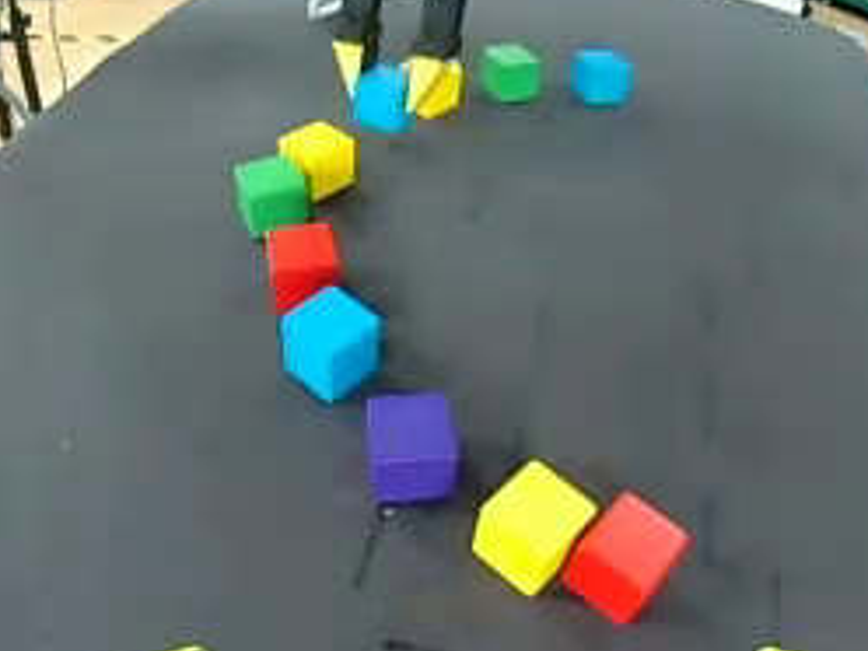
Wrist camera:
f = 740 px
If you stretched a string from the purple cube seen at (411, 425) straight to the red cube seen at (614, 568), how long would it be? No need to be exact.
9 centimetres.
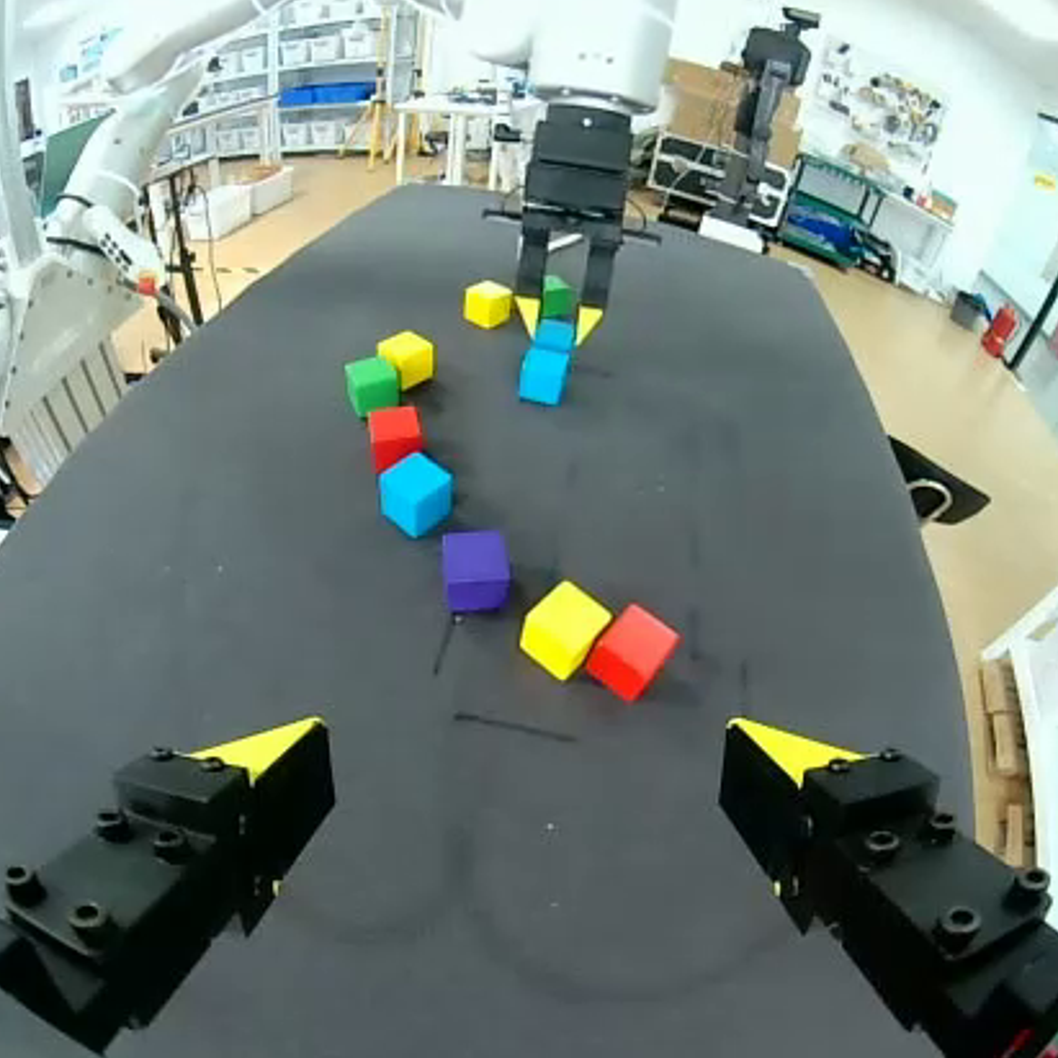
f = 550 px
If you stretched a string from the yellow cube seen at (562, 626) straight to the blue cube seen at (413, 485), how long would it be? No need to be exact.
11 centimetres.
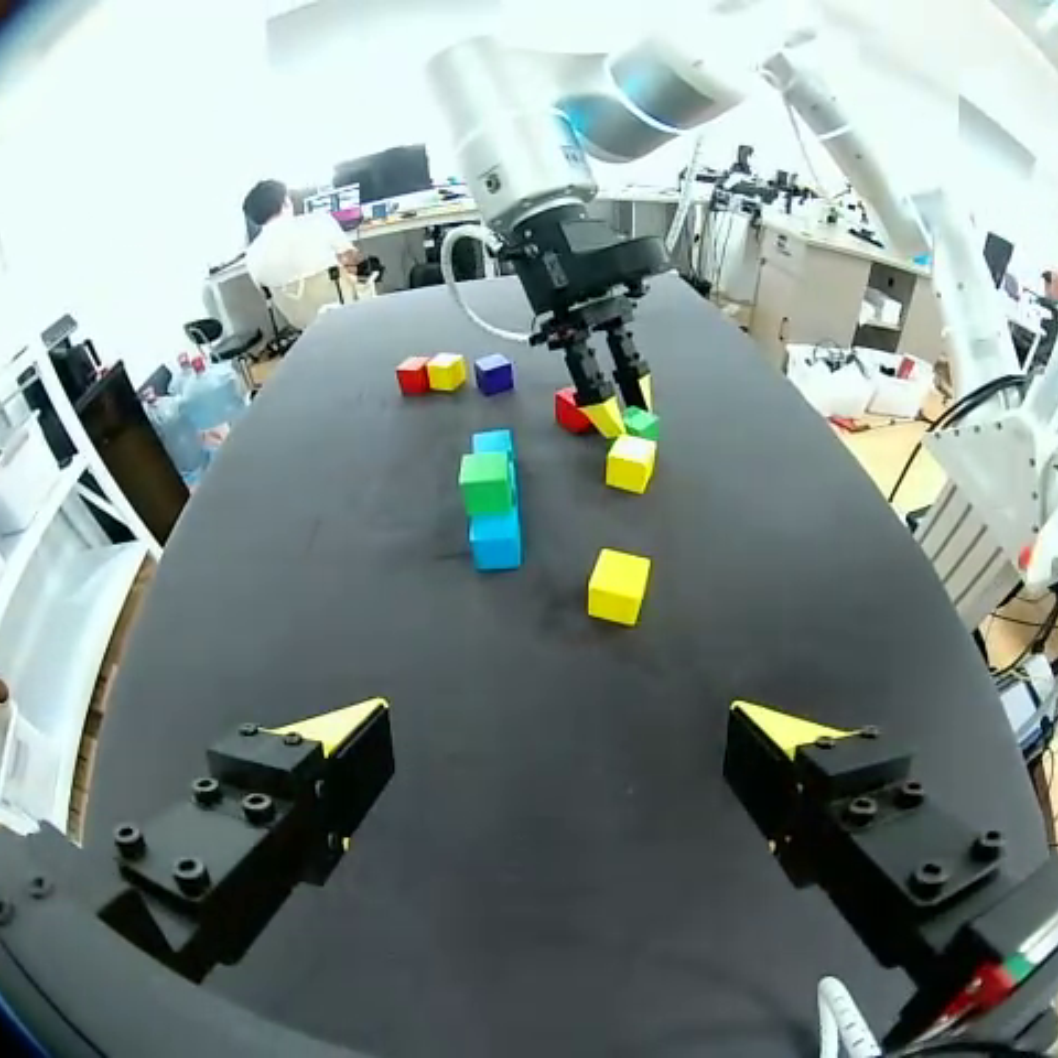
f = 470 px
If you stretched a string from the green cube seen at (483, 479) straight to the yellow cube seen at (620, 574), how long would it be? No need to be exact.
10 centimetres.
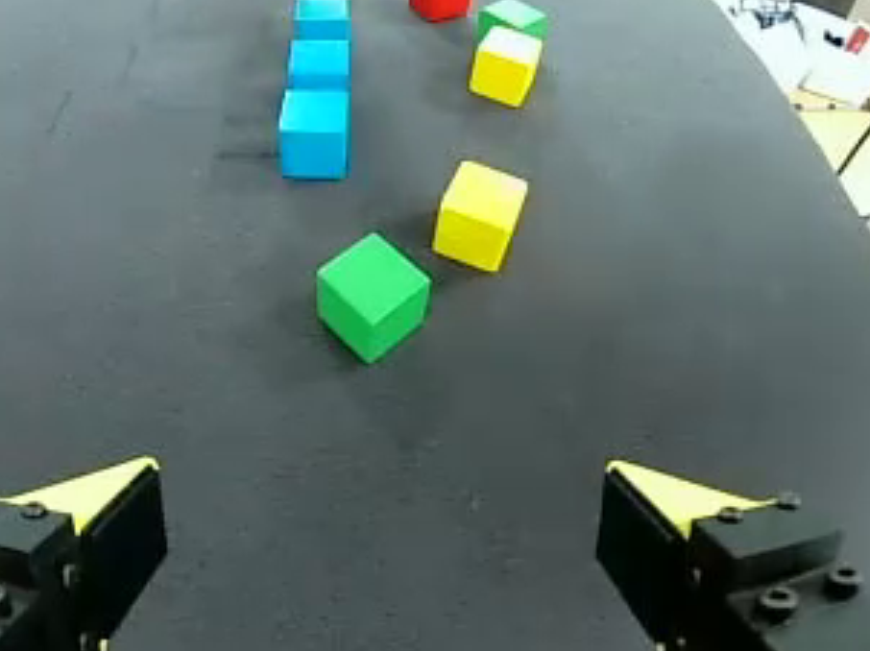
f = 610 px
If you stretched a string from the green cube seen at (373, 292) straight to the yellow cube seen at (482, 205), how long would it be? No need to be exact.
6 centimetres.
